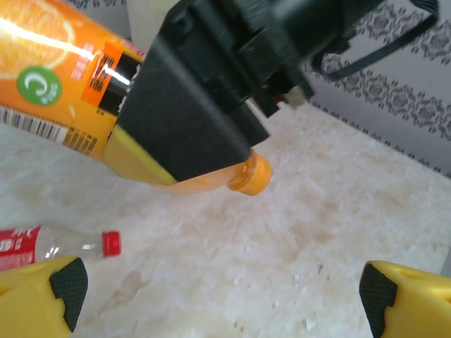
| true width of the red cap at (111, 237) | 20 millimeters |
| the red cap at (111, 237) max extent | 29 millimeters |
| sensor-to-red label at (17, 242) distance | 284 millimeters |
